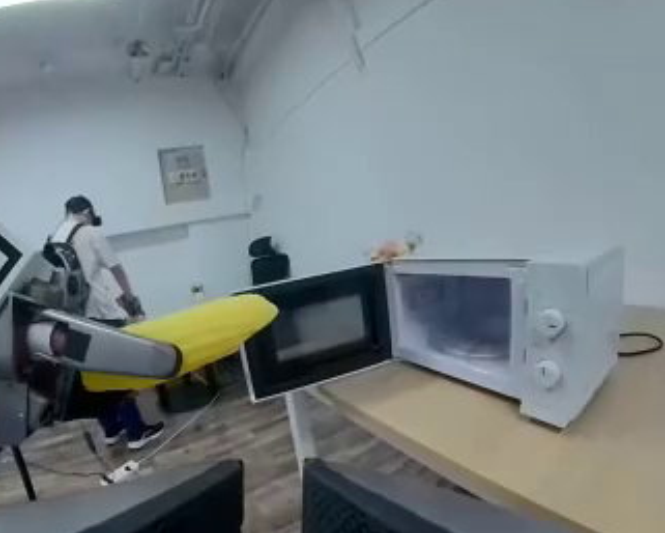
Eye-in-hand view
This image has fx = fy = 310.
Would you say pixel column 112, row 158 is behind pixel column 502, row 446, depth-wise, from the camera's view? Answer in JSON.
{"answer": true}

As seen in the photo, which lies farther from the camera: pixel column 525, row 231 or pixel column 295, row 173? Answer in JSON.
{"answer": "pixel column 295, row 173"}

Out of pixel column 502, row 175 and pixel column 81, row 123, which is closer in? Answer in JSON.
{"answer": "pixel column 502, row 175"}

